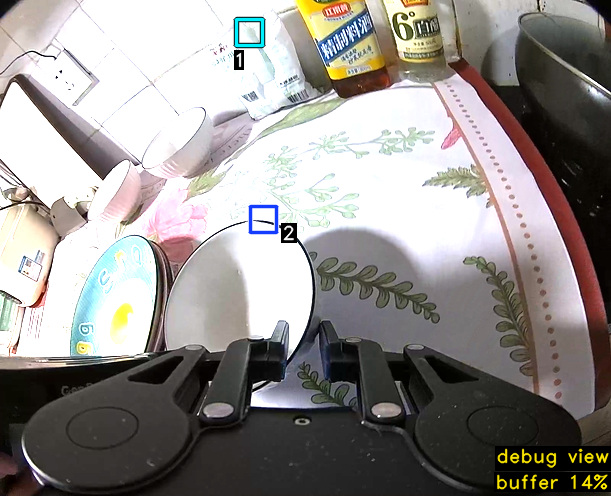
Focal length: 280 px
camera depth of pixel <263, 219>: 28.0 cm
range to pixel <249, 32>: 26.1 cm
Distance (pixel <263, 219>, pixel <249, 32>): 24.4 cm
